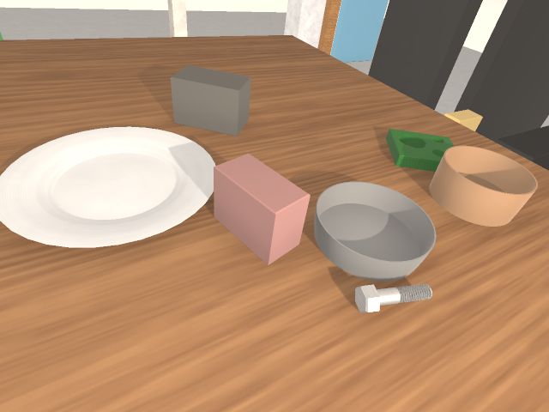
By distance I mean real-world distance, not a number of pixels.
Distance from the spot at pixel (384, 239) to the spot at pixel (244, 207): 5 inches
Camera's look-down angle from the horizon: 40 deg
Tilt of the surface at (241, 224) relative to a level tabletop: 90 deg
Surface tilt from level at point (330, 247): 83 deg
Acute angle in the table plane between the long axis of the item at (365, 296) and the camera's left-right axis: 12 deg
